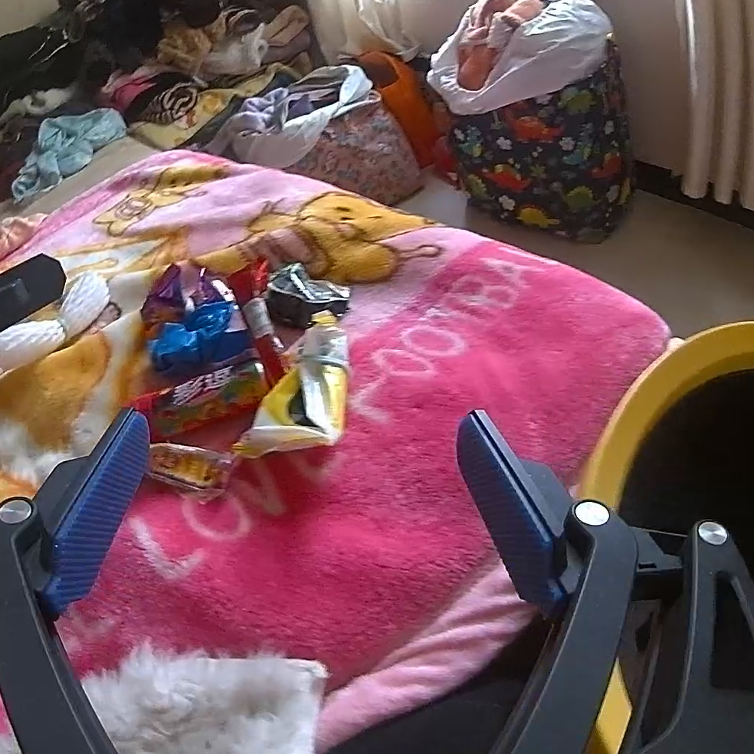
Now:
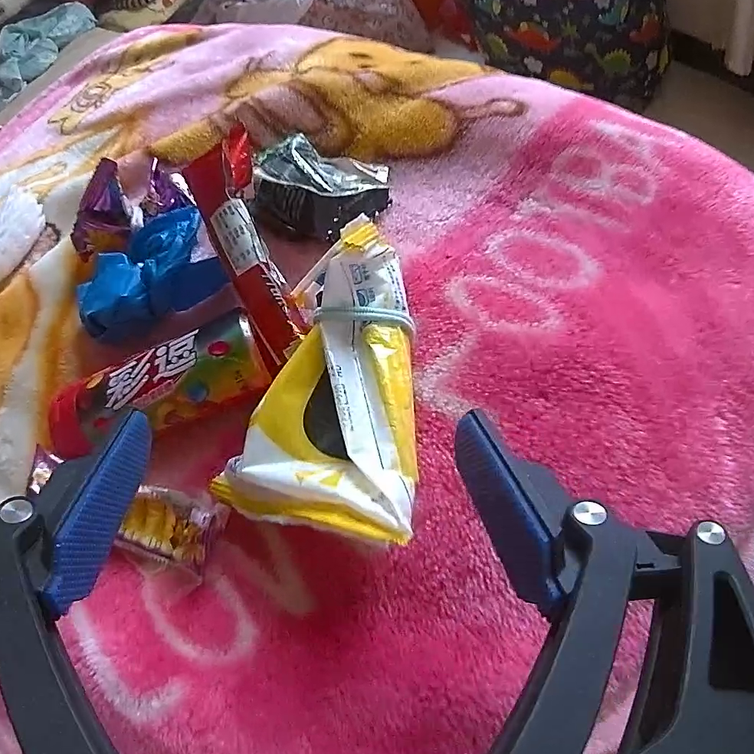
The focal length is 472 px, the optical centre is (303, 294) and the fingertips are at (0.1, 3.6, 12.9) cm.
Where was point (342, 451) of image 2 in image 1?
[306, 422]
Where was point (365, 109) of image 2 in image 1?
[340, 249]
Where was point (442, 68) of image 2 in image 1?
[396, 221]
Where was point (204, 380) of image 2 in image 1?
[234, 391]
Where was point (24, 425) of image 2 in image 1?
[101, 422]
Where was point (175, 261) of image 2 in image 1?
[218, 331]
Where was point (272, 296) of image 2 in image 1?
[275, 351]
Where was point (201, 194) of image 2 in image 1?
[237, 295]
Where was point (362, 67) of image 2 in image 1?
[343, 218]
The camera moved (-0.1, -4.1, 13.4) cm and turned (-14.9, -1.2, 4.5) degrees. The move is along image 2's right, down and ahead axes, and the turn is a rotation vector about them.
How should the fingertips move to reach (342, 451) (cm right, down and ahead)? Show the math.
In image 1: (306, 422)
Lens distortion: small
Corrected for the turn = (306, 422) rotated by (14.9, 1.2, -4.5) degrees = (321, 295)
Shift in y = 295 - 451 = -156 px
Pixels from centre = 295 - 294 = 1 px
Depth = (focal length × move down - pixels from centre × move ahead) / shift = (472 × (-4.1) - 1 × 13.4) / (-156) = (-1935.2 - 13.4) / (-156) = -1948.6 / (-156) = 12.5 cm
Right of the camera ≈ 1.1 cm
Down from the camera ≈ 4.3 cm
Offset = (right, down, depth) - fingertips = (1.1, 4.3, 12.5) - (0.1, 3.6, 12.9) = (1.0, 0.7, -0.4) cm
Would closing now pinch that exact spot? yes
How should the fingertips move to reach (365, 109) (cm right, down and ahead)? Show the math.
In image 1: (340, 249)
Lens distortion: too large to triangulate
Estimated depth ≈ 23.8 cm
Right of the camera ≈ 3.3 cm
Down from the camera ≈ -9.9 cm
Offset = (right, down, depth) - fingertips = (3.3, -9.9, 23.8) - (0.1, 3.6, 12.9) = (3.2, -13.5, 10.9) cm
Would closing now pinch that exact spot? no
